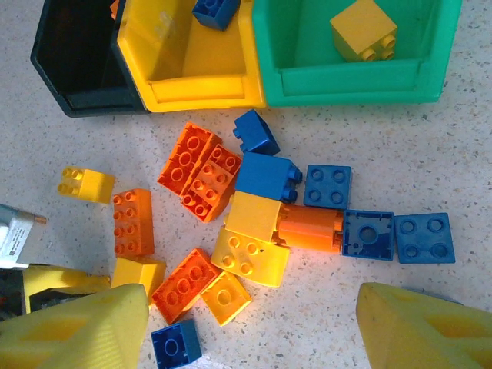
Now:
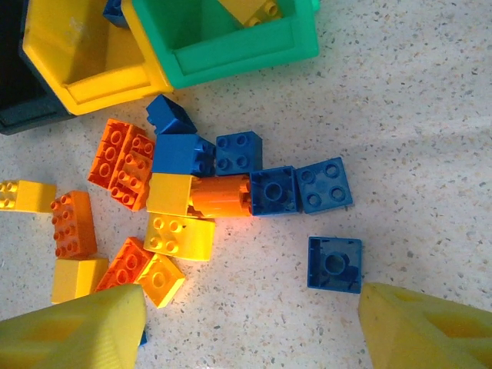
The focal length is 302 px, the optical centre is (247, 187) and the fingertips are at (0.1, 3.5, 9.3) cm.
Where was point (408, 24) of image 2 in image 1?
out of view
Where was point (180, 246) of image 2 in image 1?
[254, 270]
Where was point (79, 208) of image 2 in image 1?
[142, 207]
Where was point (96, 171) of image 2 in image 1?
[167, 173]
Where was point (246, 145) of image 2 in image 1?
[342, 181]
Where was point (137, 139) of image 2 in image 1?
[218, 150]
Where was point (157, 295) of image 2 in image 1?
[221, 313]
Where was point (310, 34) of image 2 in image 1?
[437, 81]
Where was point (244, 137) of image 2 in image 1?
[340, 172]
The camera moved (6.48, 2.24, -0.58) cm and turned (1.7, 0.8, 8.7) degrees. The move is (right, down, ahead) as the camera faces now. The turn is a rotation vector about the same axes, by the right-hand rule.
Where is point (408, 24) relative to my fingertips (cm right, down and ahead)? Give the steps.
Match in image 1: out of view, so can't triangulate
Depth by eye ≈ 21.0 cm
Right of the camera ≈ 11.4 cm
Down from the camera ≈ -11.5 cm
Offset = (right, down, depth) - fingertips = (11.4, -11.5, 21.0) - (0.1, 3.5, 9.3) = (11.3, -15.0, 11.7) cm
If I closed now, would that point be between the fingertips? no
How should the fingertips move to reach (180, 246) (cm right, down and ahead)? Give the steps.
Match in image 1: (254, 270)
Lens distortion: small
Without the rotation = (254, 270) rotated by (-1.7, -0.8, -8.7) degrees = (263, 278)
Disparity in x = 263 - 180 = 83 px
Pixels from centre = 263 - 247 = 16 px
Depth = (focal length × move right - pixels from centre × move ahead) / disparity = (302 × 6.48 - 16 × (-0.58)) / 83 = (1956.96 - (-9.28)) / 83 = 1966.24 / 83 = 23.7 cm
Right of the camera = (x - centre x) × depth / focal length = (180 - 247) × 23.7 / 302 = -5.3 cm
Down from the camera = (y - centre y) × depth / focal length = (246 - 187) × 23.7 / 302 = 4.6 cm
Offset = (right, down, depth) - fingertips = (-5.3, 4.6, 23.7) - (0.1, 3.5, 9.3) = (-5.4, 1.1, 14.4) cm
If I closed now, would that point be between the fingertips? no
